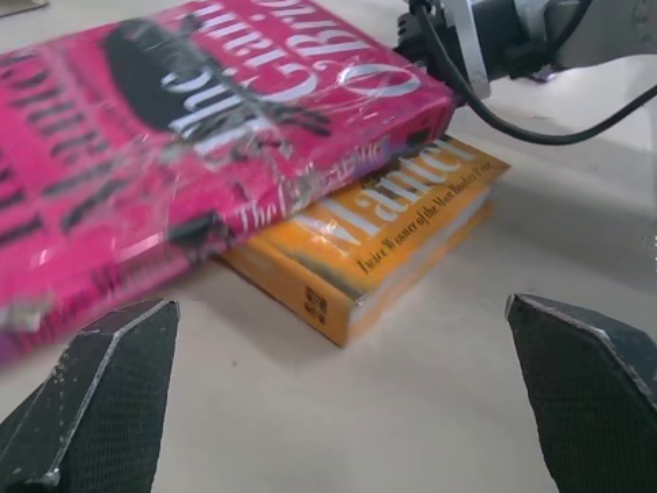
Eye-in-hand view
Which edge of the image, left or right, should be trimmed inward to remove the pink book seen at [132, 157] while keeping the orange-yellow book seen at [382, 232]?
Left

To push the pink book seen at [132, 157] off the nearer of the photo's left and right edges, which side of it do I poke, right or left?
Right

